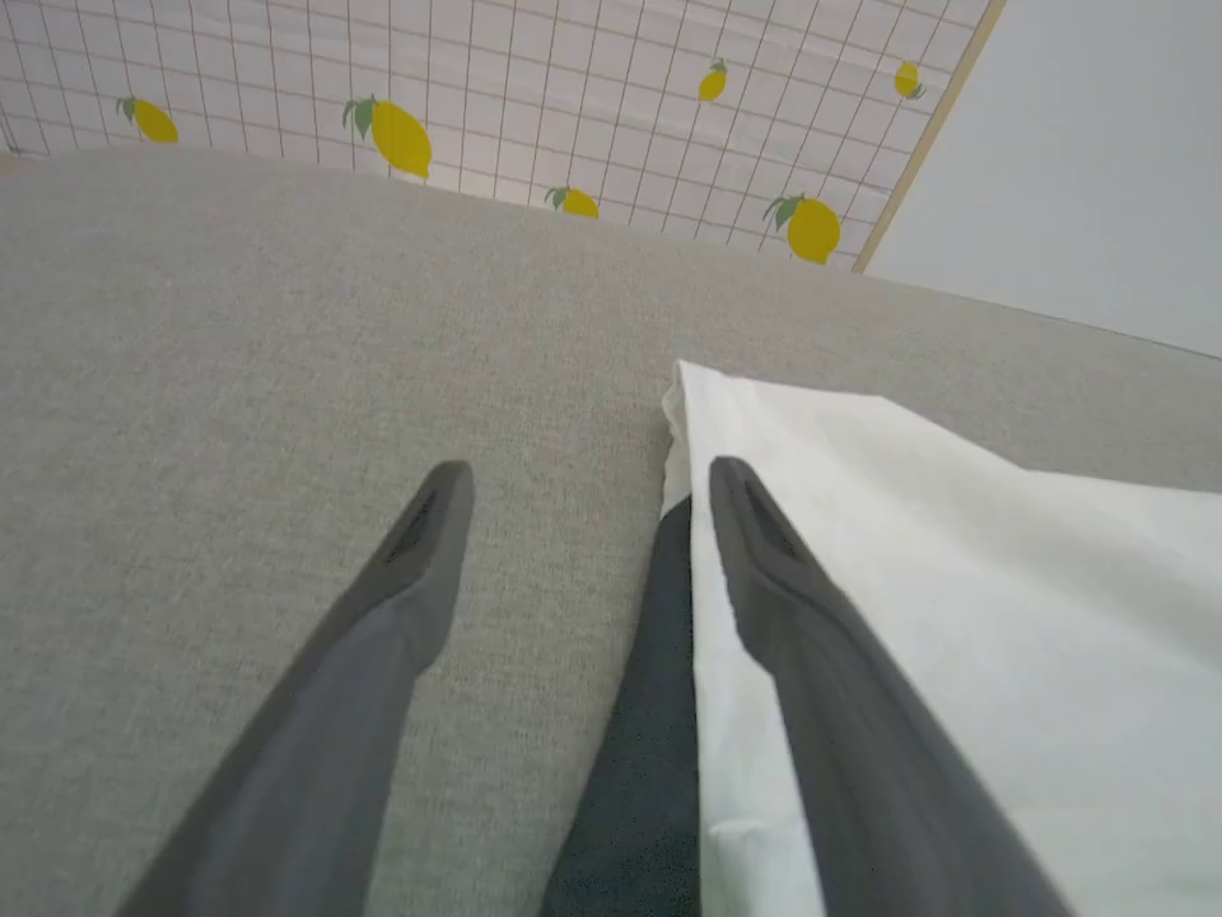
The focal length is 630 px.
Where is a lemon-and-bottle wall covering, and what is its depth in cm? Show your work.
Location: (703, 119)
Edge pixels: (9, 135), (920, 135)
Apparent size = 920 - 9 = 911 px
Real size ≈ 128.0 cm
Distance = focal length * real size / apparent size = 630 * 128.0 / 911 = 88.5 cm
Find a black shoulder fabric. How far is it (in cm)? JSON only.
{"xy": [629, 857], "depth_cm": 13.9}
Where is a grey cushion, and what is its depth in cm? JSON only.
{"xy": [120, 392], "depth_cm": 22.1}
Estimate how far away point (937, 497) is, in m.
0.217
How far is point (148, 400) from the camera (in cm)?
22.0
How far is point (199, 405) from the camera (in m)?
0.222
